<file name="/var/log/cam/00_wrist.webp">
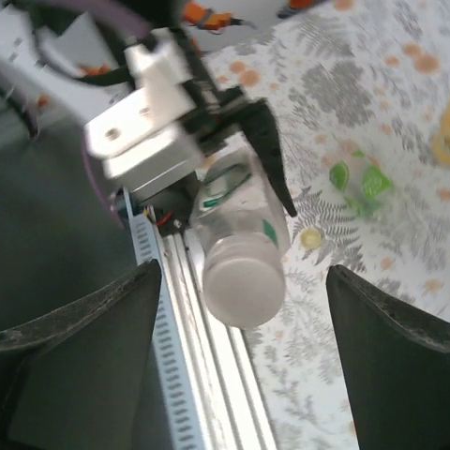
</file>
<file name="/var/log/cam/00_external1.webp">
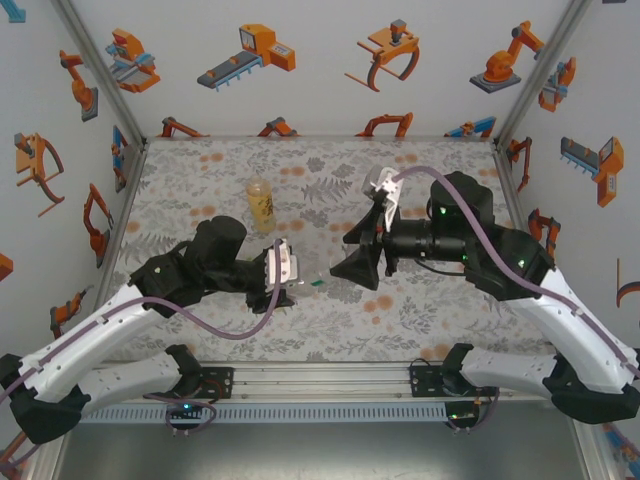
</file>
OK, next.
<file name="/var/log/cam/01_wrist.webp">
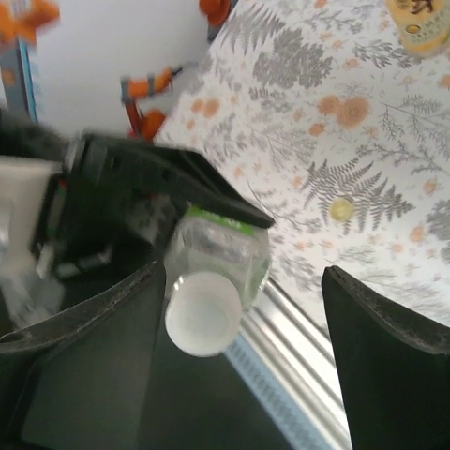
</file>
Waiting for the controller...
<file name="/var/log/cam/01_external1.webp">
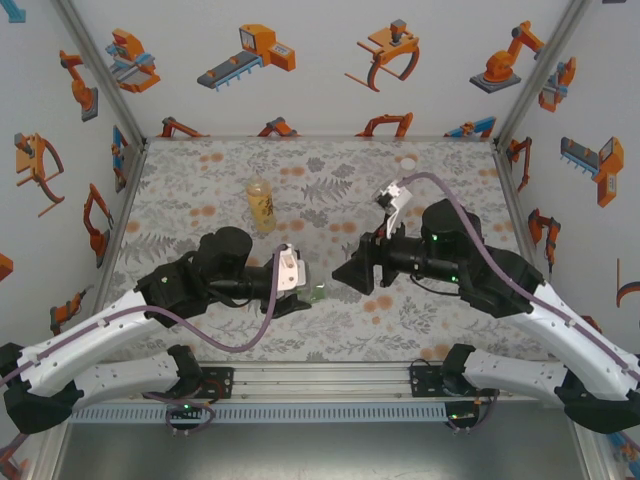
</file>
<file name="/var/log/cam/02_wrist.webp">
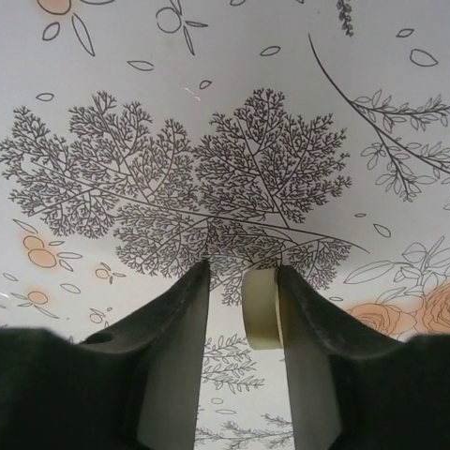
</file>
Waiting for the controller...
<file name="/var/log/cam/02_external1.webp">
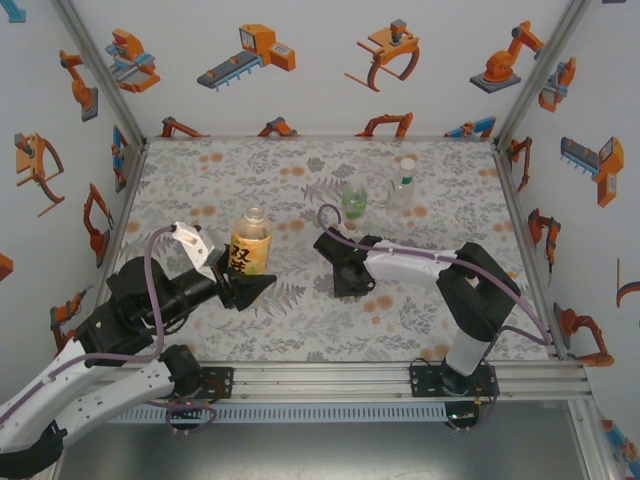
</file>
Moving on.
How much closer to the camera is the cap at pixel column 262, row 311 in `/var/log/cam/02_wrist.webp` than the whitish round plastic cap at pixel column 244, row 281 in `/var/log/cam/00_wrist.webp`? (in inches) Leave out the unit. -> 1.3
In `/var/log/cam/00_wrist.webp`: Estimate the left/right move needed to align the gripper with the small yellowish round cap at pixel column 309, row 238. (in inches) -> right 3.6
